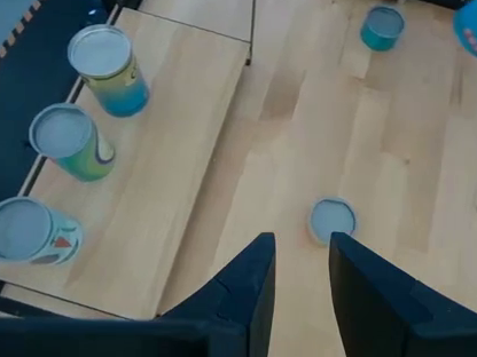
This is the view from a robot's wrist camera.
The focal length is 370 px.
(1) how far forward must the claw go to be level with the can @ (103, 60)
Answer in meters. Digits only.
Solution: 0.336
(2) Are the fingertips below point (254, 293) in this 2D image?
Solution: no
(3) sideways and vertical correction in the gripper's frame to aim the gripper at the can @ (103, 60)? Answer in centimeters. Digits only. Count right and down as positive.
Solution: [-19.2, -4.4]
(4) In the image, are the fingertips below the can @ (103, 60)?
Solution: yes
